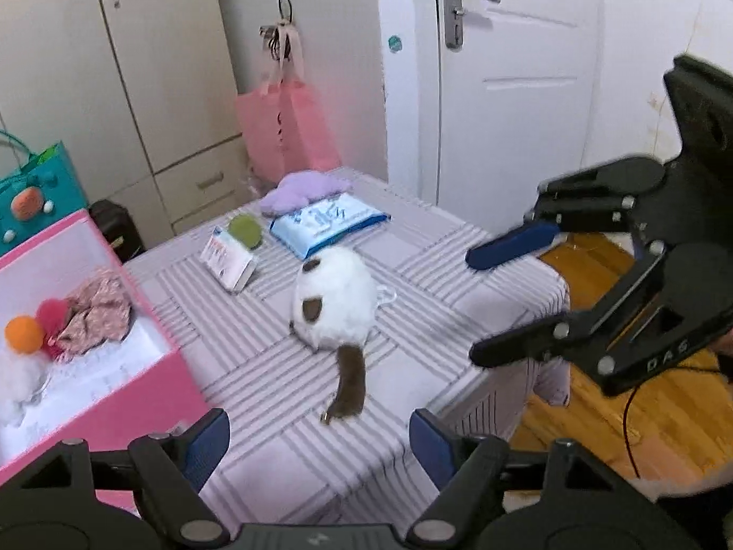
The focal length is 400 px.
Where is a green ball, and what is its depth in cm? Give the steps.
Position in the image: (243, 226)
Endpoints: (232, 219), (261, 241)
Size in the image = sqrt((261 - 232)^2 + (241 - 219)^2) = 36 px
Physical size: about 4.3 cm
Depth = focal length * physical size / size in the image = 400 * 4.3 / 36 = 47.8 cm
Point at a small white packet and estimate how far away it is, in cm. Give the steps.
Position in the image: (225, 255)
Endpoints: (214, 276), (241, 243)
Size in the image = sqrt((241 - 214)^2 + (276 - 243)^2) = 43 px
Physical size: about 4.6 cm
Depth = focal length * physical size / size in the image = 400 * 4.6 / 43 = 42.8 cm
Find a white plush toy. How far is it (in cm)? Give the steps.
Position in the image: (335, 300)
Endpoints: (291, 328), (366, 339)
Size in the image = sqrt((366 - 291)^2 + (339 - 328)^2) = 76 px
Physical size: about 6.3 cm
Depth = focal length * physical size / size in the image = 400 * 6.3 / 76 = 33.2 cm
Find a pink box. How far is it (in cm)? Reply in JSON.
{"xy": [122, 392], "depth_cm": 19.4}
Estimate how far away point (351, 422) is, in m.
0.289
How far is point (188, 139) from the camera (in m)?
1.083
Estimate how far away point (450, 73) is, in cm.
68.1
